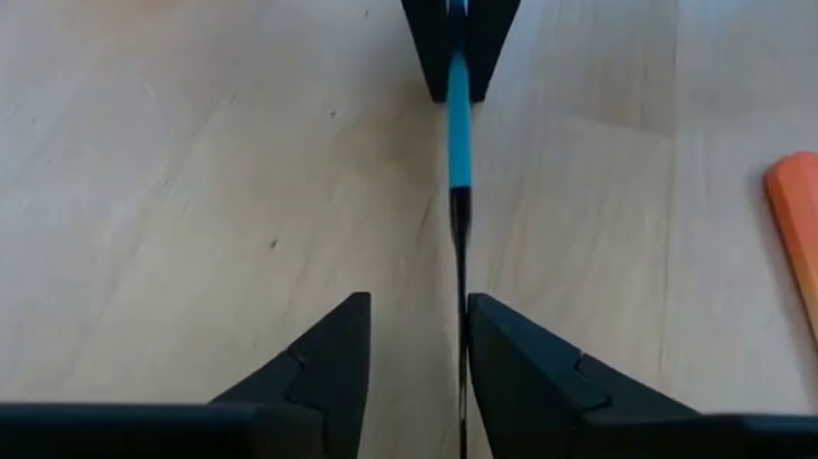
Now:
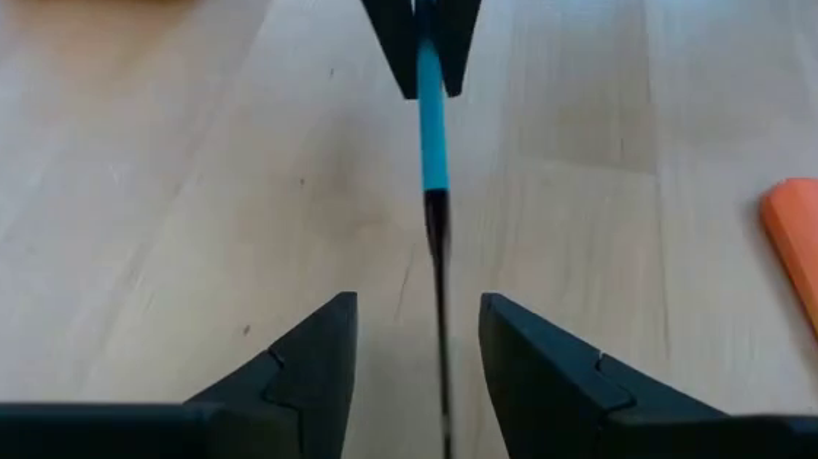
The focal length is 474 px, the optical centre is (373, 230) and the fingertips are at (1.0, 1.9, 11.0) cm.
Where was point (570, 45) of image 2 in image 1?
[603, 8]
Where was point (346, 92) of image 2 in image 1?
[380, 33]
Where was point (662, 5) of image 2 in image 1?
out of view
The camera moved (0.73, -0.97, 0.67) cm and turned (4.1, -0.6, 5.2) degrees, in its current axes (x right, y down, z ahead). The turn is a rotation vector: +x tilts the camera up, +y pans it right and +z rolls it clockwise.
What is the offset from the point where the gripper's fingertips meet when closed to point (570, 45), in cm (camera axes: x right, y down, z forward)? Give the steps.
Same point in image 1: (603, 8)
Lens distortion: small, but the parallax is too slight for a reliable depth
Depth by eye ≈ 16.8 cm
Right of the camera = (x − centre x) × depth ÷ focal length = (570 − 373) × 16.8 ÷ 474 = 7.0 cm
Down from the camera = (y − centre y) × depth ÷ focal length = (45 − 230) × 16.8 ÷ 474 = -6.6 cm
From the fingertips = (right, down, depth) − fingertips = (7.0, -6.6, 16.8) − (1.0, 1.9, 11.0) = (6.0, -8.5, 5.8) cm
Would closing now pinch that exact spot? no
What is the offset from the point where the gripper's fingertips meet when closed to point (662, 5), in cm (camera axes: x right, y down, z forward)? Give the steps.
Same point in image 1: out of view, so can't triangulate
Depth by eye ≈ 17.5 cm
Right of the camera ≈ 10.8 cm
Down from the camera ≈ -8.5 cm
From the fingertips = (right, down, depth) − fingertips = (10.8, -8.5, 17.5) − (1.0, 1.9, 11.0) = (9.8, -10.4, 6.5) cm
Would closing now pinch that exact spot? no
